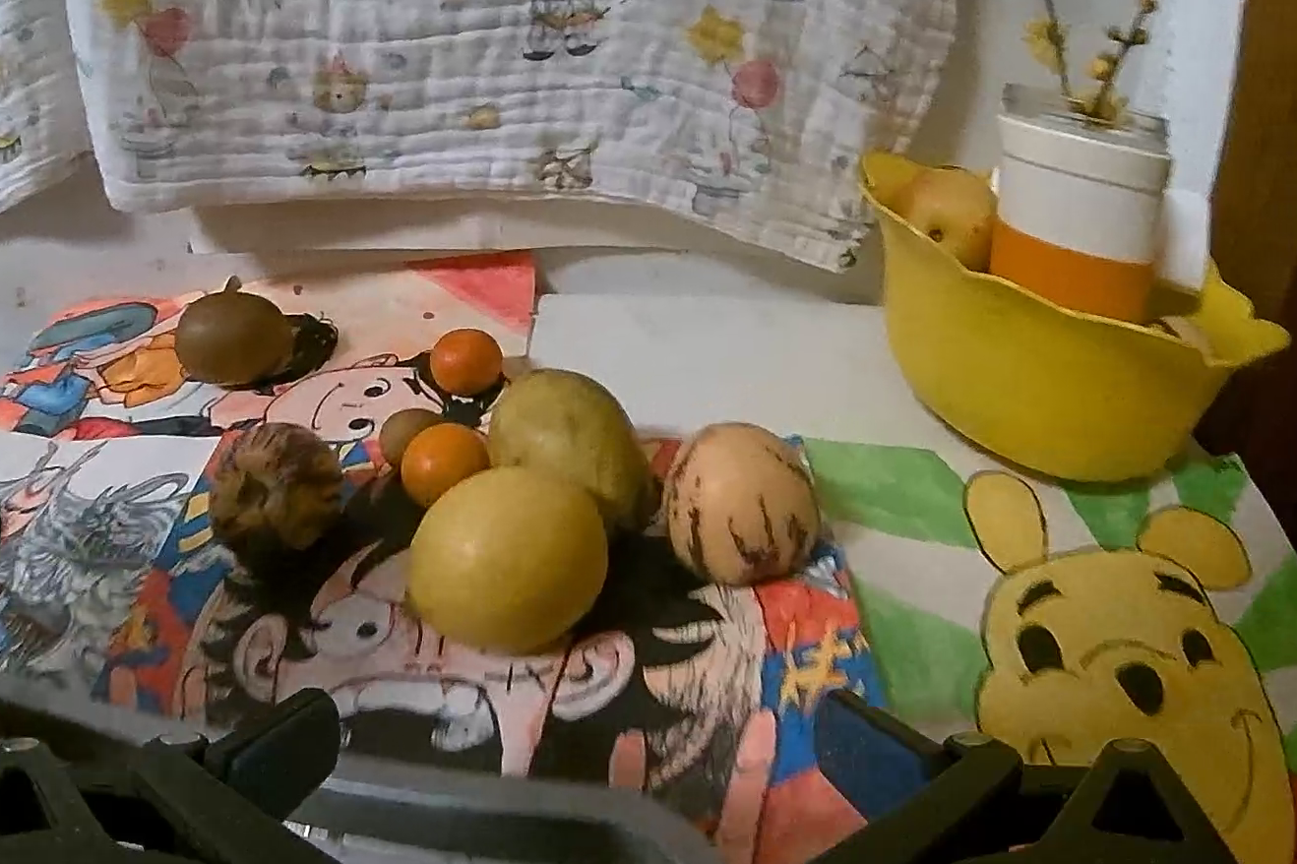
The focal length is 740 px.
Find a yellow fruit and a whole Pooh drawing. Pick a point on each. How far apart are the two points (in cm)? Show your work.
Yellow fruit: pixel (510, 548), depth: about 20.8 cm
Whole Pooh drawing: pixel (1100, 647), depth: about 22.1 cm
Offset across the image: about 21.8 cm
Depth offset = 22.1 - 20.8 = 1.3 cm
Distance = sqrt(offset across the image^2 + depth offset^2) = sqrt(21.8^2 + 1.3^2) = 21.8 cm
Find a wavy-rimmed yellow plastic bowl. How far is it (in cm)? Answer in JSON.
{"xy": [1062, 393], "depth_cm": 24.0}
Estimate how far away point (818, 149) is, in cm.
33.0
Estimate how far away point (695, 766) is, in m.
0.200
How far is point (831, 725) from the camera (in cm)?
12.2
